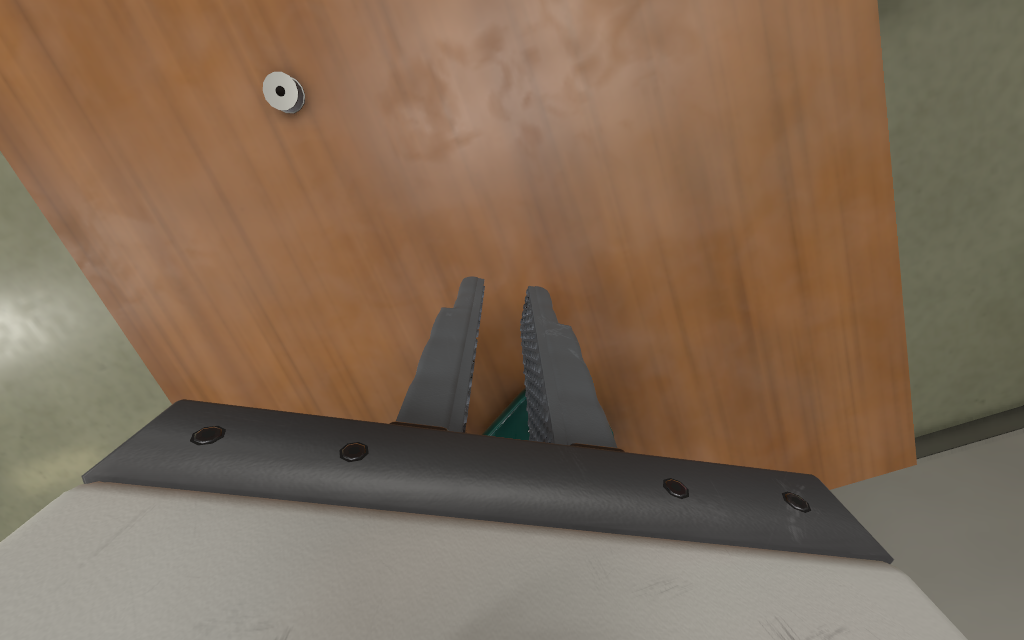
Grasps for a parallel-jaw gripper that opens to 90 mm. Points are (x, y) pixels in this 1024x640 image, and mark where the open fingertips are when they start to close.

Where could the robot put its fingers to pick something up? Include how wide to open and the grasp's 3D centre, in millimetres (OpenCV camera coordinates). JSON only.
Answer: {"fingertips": [[277, 128], [297, 59]], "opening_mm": 42, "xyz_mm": [-138, -139, 245]}

